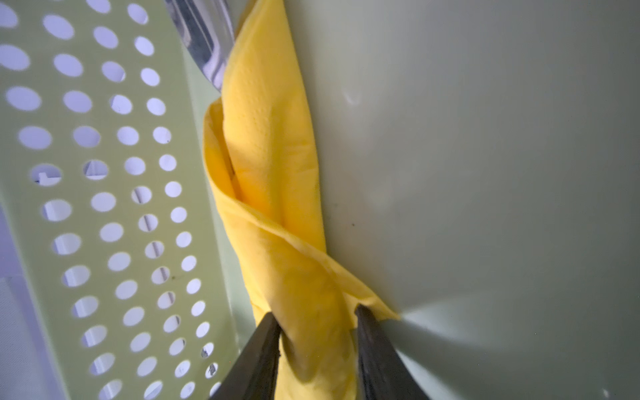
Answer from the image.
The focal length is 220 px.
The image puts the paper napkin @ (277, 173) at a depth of 0.08 m.
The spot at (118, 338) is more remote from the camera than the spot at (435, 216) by 0.05 m.
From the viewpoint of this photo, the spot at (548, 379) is 0.06 m away.
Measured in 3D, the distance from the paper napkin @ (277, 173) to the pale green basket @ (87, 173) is 0.10 m.
